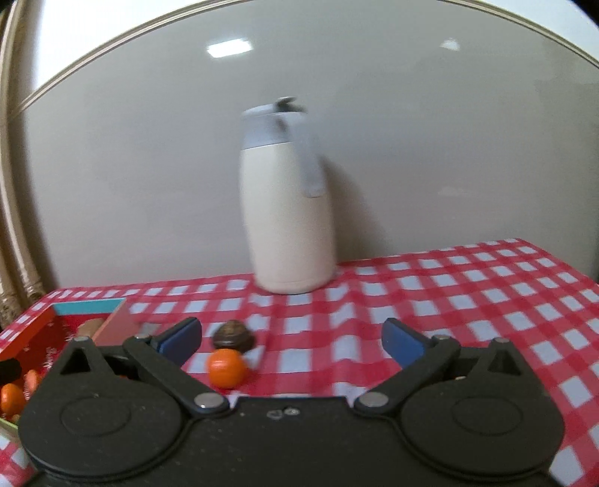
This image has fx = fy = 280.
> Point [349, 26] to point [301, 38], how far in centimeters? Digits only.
9
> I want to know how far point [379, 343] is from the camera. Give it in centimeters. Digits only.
26
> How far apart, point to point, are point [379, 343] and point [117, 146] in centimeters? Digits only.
56
